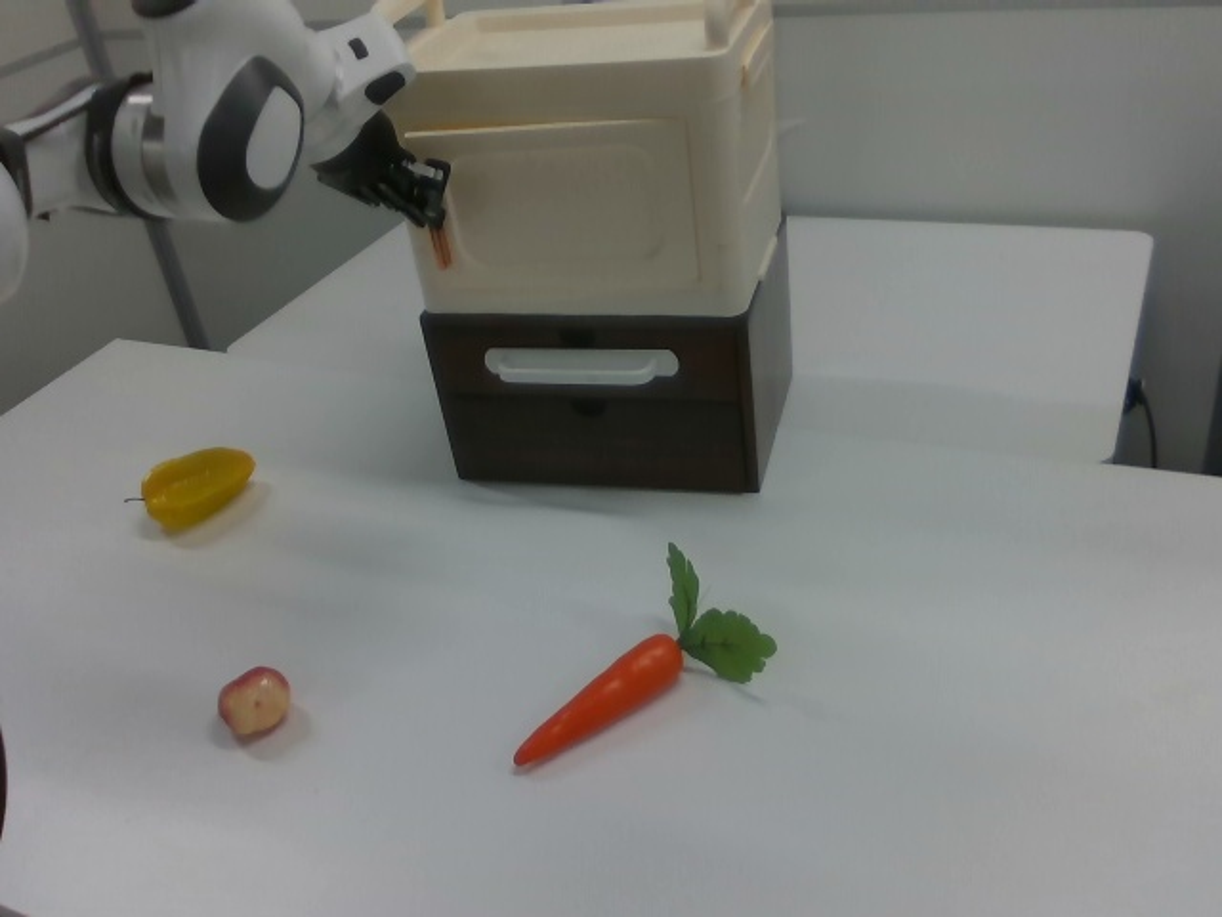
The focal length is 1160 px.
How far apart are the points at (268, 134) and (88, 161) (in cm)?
13.1
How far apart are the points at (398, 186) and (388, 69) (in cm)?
13.8
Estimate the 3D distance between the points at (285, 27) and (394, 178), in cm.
19.4
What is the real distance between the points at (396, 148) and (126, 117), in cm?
23.2
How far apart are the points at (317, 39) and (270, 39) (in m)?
0.071
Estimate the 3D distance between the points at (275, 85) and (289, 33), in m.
0.048
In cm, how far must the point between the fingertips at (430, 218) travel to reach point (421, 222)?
1.0
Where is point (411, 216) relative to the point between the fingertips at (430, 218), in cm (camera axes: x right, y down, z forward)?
-1.5, 0.2, -1.7
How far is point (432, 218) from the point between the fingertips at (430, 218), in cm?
2.3
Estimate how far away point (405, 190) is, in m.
1.020
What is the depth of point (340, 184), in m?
0.970
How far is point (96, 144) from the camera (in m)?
0.808
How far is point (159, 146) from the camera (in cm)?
78.7
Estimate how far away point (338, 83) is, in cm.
88.2
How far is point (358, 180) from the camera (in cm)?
96.4
